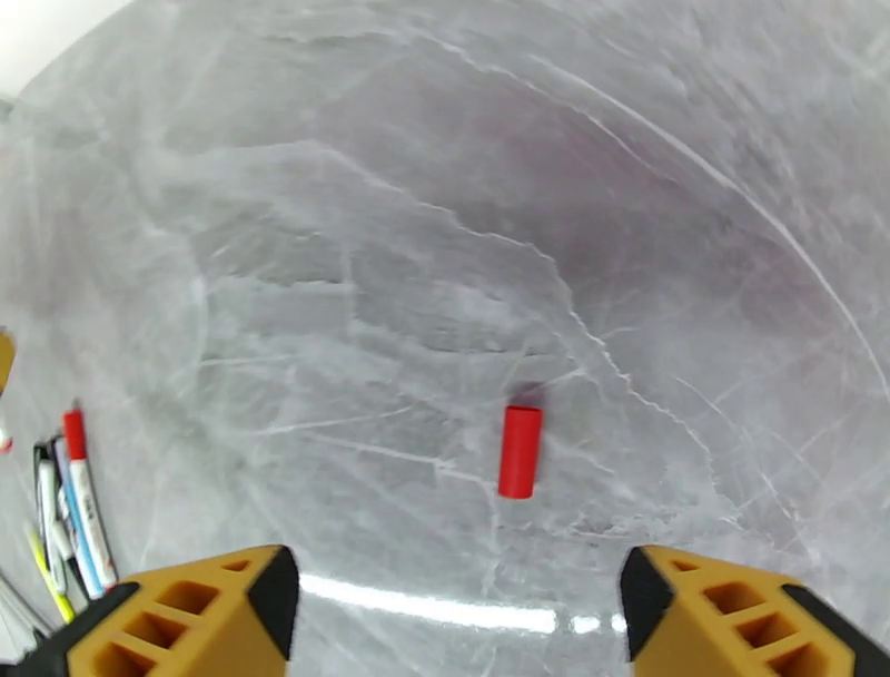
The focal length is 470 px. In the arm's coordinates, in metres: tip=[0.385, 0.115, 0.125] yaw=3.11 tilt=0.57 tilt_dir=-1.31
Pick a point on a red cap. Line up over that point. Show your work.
Red cap: at (518, 451)
Spot straight below the gripper: (508, 474)
Offset right in the image: about 0.004 m
Offset up in the image: about 0.010 m
Image right, in the arm's axes = (cos(yaw), sin(yaw)) = (cos(3.11), sin(3.11)) = (-1.000, 0.032)
Image up, in the arm's axes = (-sin(yaw), cos(yaw)) = (-0.032, -1.000)
Move = offset right * image right + offset up * image up = 0.004 * (-1.000, 0.032) + 0.010 * (-0.032, -1.000) = (-0.004, -0.010) m
Goal = tip + move = (0.385, 0.115) + (-0.004, -0.010) = (0.381, 0.105) m
Length of the move = sqrt((-0.004)^2 + (-0.010)^2) = 0.011 m
Already lined up (within 0.02 m)? 0.011 < 0.02, so yes
